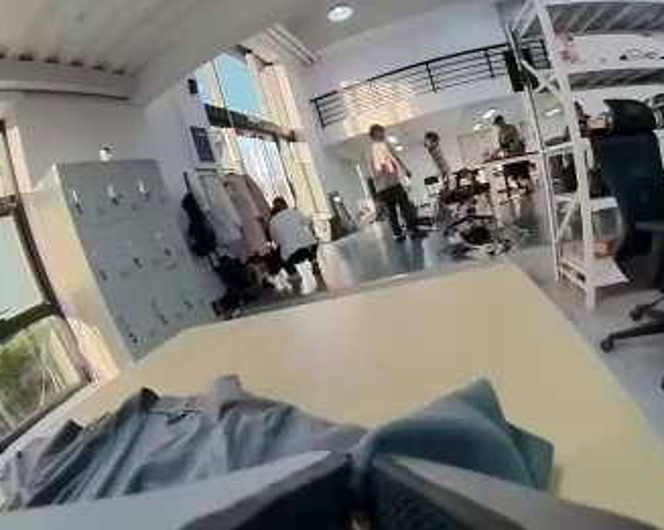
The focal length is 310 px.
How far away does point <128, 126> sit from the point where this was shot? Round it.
2.6 metres
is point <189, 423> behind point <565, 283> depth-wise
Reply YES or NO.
NO
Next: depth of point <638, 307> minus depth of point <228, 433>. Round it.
0.9 metres
